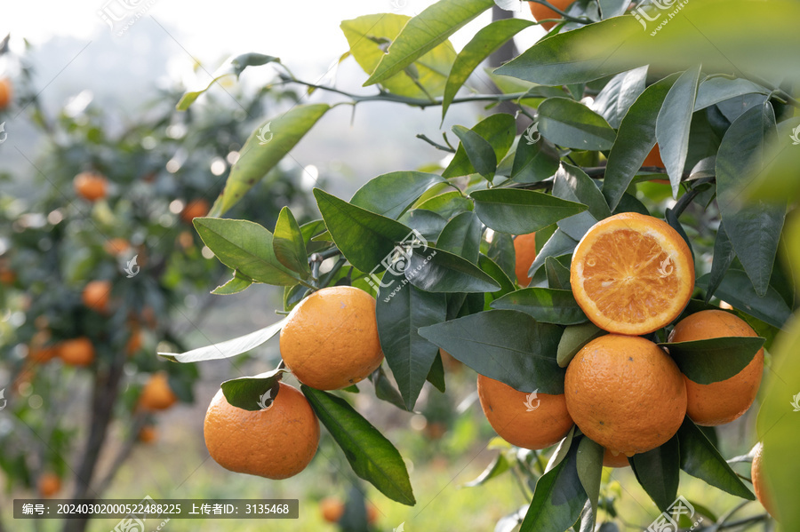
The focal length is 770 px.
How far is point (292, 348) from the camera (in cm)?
47.8
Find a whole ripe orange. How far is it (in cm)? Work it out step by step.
Location: (625, 393)
Edges: (575, 355), (676, 432)
Apparent span = sqrt((676 - 575)**2 + (432 - 355)**2) = 127 px
Physical span ~ 7.1 cm
Distance = focal length * physical span / apparent span = 770 * 7.1 / 127 = 43.0 cm
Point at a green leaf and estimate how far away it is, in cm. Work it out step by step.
Location: (731, 187)
Edges: (743, 113), (756, 292)
Apparent span = sqrt((756 - 743)**2 + (292 - 113)**2) = 179 px
Physical span ~ 9.7 cm
Distance = focal length * physical span / apparent span = 770 * 9.7 / 179 = 41.7 cm
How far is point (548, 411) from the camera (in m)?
0.473
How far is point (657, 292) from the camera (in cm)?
45.3
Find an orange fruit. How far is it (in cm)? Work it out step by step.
Location: (632, 273)
Edges: (570, 272), (693, 275)
Apparent span = sqrt((693 - 570)**2 + (275 - 272)**2) = 123 px
Physical span ~ 7.2 cm
Distance = focal length * physical span / apparent span = 770 * 7.2 / 123 = 45.1 cm
